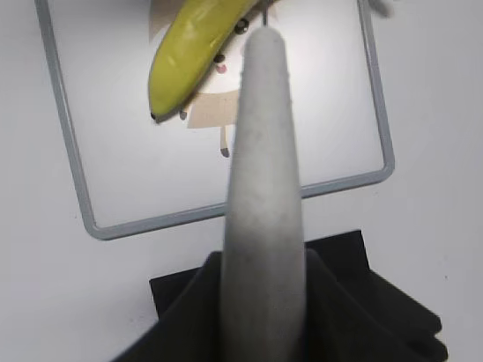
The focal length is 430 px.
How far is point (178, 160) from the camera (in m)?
0.300
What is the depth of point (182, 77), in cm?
27.1
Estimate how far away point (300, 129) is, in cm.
30.4
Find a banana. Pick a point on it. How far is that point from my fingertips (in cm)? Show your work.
Where the fingertips would meet: pixel (263, 285), depth ≈ 12.1 cm
Banana: pixel (204, 22), depth ≈ 26.6 cm
Forward = object depth − fingertip depth = 26.6 − 12.1 = 14.5 cm
Right of the fingertips ≈ -3.7 cm
Down from the fingertips ≈ -13.1 cm
Straight-line distance = √(forward² + right² + down²) = √(14.5² + (-3.7)² + (-13.1)²) = 19.9 cm
